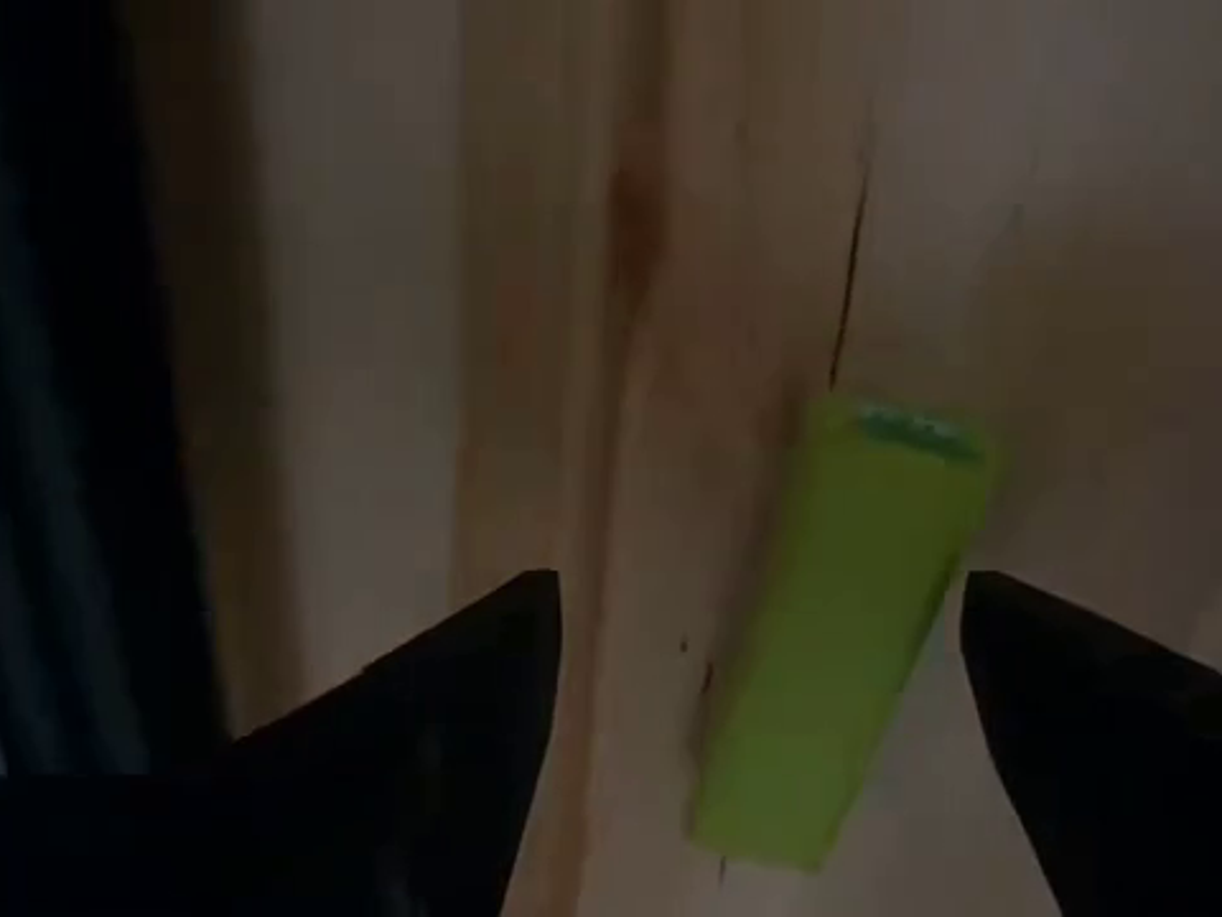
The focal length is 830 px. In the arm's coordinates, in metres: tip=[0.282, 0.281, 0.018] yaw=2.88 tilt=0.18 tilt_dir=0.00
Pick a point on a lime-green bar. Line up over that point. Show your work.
Lime-green bar: pixel (836, 635)
Spot straight below the gripper: (782, 610)
Gap right in the picture ≈ 0.008 m
Gap up in the picture ≈ -0.001 m
Picture right, in the arm's axes = (cos(yaw), sin(yaw)) = (cos(2.88), sin(2.88)) = (-0.966, 0.259)
Picture up, in the arm's axes = (-sin(yaw), cos(yaw)) = (-0.259, -0.966)
Move = gap right * picture right + gap up * picture up = 0.008 * (-0.966, 0.259) + (-0.001) * (-0.259, -0.966) = (-0.007, 0.003) m
New position = tip + move = (0.282, 0.281) + (-0.007, 0.003) = (0.275, 0.284) m
Length of the move = sqrt((-0.007)^2 + 0.003^2) = 0.008 m
Lined up before the move (within 0.02 m)? 0.008 < 0.02, so yes
